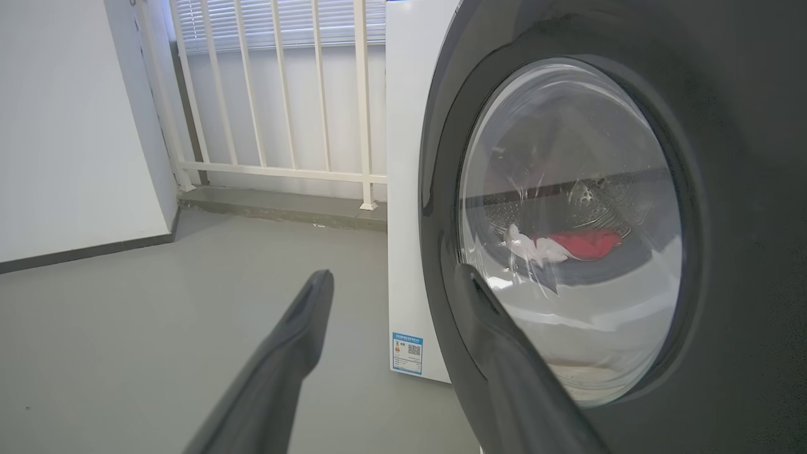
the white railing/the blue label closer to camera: the blue label
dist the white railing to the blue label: 99.7 centimetres
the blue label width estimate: 6.3 centimetres
